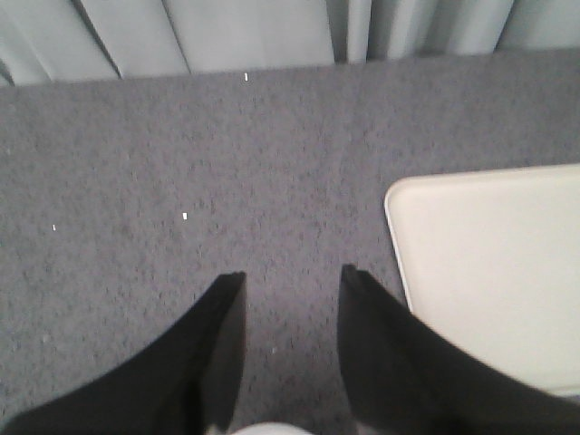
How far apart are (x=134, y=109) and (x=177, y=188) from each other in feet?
0.457

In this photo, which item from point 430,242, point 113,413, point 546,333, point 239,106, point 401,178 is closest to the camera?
point 113,413

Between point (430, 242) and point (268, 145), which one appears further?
point (268, 145)

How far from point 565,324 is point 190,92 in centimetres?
47.1

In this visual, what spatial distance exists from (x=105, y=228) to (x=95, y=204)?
35mm

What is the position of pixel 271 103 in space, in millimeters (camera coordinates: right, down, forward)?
(-24, -116, 549)

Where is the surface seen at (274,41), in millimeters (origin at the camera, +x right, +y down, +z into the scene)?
(-20, -193, 551)

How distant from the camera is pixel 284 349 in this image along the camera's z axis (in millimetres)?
385

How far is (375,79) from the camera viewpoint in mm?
566

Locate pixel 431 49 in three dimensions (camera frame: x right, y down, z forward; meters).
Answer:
(0.192, -0.202, 0.610)

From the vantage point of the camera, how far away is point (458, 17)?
571 millimetres

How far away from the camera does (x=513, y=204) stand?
45.2cm

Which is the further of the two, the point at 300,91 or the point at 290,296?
the point at 300,91

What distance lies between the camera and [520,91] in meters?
0.543

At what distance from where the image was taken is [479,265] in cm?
41.8

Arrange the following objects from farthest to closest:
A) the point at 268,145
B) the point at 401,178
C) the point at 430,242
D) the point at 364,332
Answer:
the point at 268,145, the point at 401,178, the point at 430,242, the point at 364,332

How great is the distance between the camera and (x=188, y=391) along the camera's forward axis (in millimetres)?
69

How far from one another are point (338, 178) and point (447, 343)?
405 mm

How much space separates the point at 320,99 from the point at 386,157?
0.385 feet

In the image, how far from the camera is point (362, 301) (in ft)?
0.332

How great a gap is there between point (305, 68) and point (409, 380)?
547mm

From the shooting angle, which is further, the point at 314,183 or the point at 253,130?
the point at 253,130

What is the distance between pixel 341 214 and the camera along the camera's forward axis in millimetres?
457
